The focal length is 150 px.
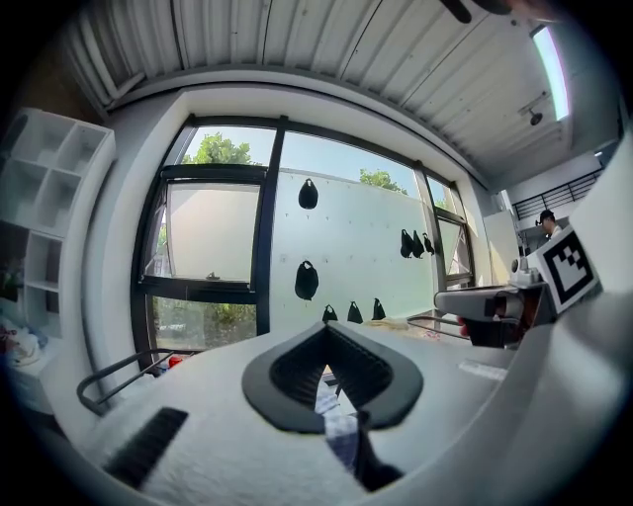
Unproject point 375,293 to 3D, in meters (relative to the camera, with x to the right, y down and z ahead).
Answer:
(0.438, 0.336, 1.113)

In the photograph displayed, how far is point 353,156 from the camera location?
51.66 inches

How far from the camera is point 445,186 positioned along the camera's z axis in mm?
1786

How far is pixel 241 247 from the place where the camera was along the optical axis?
96.4cm

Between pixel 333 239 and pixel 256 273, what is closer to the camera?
pixel 256 273

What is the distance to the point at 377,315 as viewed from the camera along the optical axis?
1.058 m

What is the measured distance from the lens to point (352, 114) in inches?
41.02

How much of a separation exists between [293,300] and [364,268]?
1.917 feet

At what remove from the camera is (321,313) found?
0.975 meters

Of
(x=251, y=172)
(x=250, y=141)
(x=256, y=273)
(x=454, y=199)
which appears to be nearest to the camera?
(x=256, y=273)

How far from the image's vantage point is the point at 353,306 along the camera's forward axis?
104.0 cm

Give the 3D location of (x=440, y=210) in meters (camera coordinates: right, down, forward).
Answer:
(1.475, -0.498, 1.497)

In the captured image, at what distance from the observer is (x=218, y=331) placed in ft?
2.663

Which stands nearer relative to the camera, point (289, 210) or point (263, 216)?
point (263, 216)

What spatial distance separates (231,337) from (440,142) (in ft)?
9.230

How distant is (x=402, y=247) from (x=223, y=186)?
1.563m

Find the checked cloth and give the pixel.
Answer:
(338, 420)

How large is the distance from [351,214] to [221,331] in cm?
128.9
